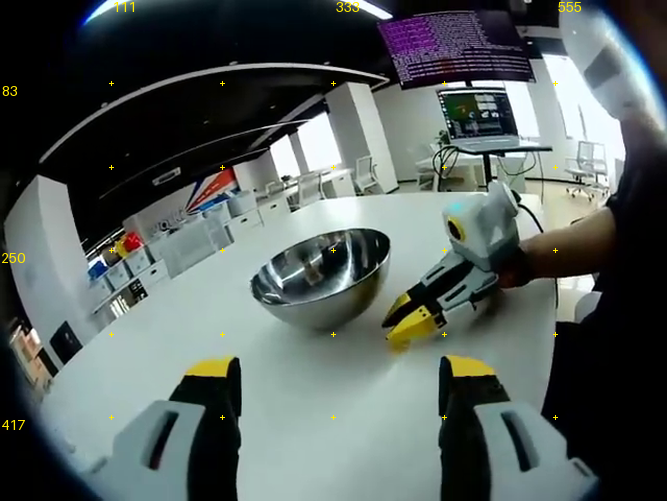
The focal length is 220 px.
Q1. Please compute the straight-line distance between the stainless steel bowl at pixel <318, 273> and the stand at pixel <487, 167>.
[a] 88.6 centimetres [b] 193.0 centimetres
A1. [a] 88.6 centimetres

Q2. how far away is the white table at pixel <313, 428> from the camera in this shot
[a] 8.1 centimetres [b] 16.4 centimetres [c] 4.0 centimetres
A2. [b] 16.4 centimetres

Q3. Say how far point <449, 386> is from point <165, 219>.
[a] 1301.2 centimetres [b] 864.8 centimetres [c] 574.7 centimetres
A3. [b] 864.8 centimetres

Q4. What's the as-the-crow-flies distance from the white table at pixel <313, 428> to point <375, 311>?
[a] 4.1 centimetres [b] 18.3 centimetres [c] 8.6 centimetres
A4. [b] 18.3 centimetres

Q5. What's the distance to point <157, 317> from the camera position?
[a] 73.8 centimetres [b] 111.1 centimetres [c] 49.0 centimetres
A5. [c] 49.0 centimetres

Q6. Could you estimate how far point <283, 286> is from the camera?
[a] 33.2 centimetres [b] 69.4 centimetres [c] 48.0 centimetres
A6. [a] 33.2 centimetres

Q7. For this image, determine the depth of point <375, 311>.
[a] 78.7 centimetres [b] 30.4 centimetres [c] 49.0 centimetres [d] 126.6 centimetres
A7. [b] 30.4 centimetres

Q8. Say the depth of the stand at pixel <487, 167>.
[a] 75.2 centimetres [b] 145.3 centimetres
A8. [a] 75.2 centimetres

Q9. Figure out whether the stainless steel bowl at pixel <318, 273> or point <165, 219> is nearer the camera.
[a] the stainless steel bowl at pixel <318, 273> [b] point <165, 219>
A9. [a] the stainless steel bowl at pixel <318, 273>

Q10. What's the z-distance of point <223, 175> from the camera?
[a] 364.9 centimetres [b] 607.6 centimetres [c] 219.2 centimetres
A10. [b] 607.6 centimetres

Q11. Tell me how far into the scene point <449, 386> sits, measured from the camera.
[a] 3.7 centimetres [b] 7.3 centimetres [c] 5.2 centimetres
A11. [b] 7.3 centimetres

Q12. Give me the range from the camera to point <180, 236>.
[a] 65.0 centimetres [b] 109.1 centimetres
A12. [b] 109.1 centimetres

